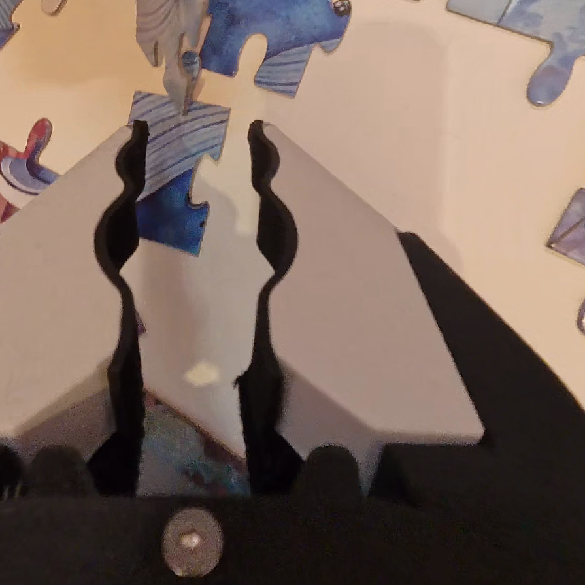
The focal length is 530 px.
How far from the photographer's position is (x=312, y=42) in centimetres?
14.7

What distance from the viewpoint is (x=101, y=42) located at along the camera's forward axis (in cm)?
15.9

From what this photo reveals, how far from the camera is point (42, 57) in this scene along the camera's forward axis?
6.43 inches

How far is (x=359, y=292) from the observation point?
0.09 metres

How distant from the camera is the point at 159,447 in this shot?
0.577ft

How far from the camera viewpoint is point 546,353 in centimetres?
15.2

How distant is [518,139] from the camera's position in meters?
0.14

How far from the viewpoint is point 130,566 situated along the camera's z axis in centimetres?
5.2

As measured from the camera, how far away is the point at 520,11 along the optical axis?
138mm
